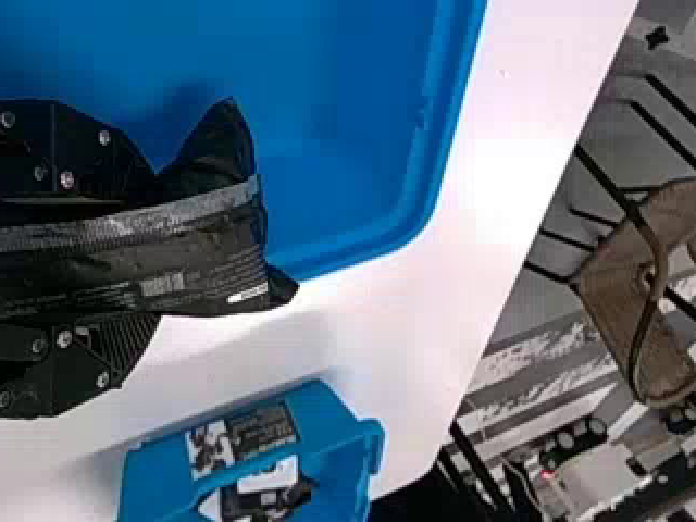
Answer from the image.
depth of the surface at (560,272)
(Unit: centimeters) Use a full sentence.

The distance between the lens and the surface at (560,272) is 228.7 centimetres.

What is the distance between the camera and the surface at (590,81)? (Unit: centimeters) Use a full sentence.

The z-distance from the camera to the surface at (590,81) is 33.5 centimetres.

How much distance separates the camera from the surface at (127,449)? (Unit: centimeters) Use a full sentence.

The range from the camera to the surface at (127,449) is 38.8 centimetres.

Estimate the distance that separates the surface at (127,449) and the surface at (494,33). (Unit: centimeters) Use a full sentence.

The segment joining the surface at (127,449) and the surface at (494,33) has a length of 41.5 centimetres.

Is the camera more than 70 centimetres away from the surface at (542,131)? Answer yes or no.

no

Of the two, the surface at (544,340) and the surface at (655,212), which one is farther back? Use a full sentence.

In terms of distance to the camera, between the surface at (544,340) and the surface at (655,212) the larger belongs to the surface at (544,340).

Checking: how far is the surface at (494,33) from my camera right now? (Unit: centimeters) Use a full sentence.

Relative to the camera, the surface at (494,33) sits at a depth of 27.1 centimetres.

If you stretched a string from the surface at (560,272) straight to the surface at (544,340), how long would it be? (Unit: centimeters) Use a full sentence.

The surface at (544,340) lies at a distance from the surface at (560,272) of about 70.9 centimetres.

